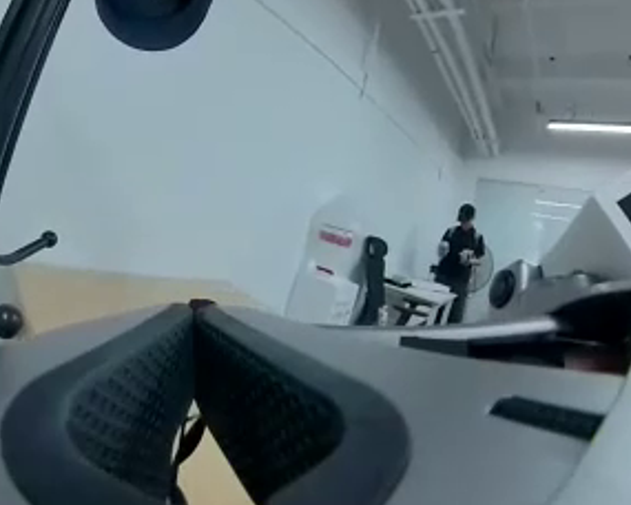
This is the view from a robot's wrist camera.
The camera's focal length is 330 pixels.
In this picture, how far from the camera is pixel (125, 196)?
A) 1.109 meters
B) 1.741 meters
A

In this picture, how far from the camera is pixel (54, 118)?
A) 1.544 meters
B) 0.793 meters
B

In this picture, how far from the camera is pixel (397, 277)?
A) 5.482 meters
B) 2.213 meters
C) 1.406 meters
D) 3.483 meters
D

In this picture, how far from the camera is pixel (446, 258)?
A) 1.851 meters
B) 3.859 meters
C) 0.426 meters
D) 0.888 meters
B

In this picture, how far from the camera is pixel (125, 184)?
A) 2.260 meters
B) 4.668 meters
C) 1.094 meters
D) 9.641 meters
C

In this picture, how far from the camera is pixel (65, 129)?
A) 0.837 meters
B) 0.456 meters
A

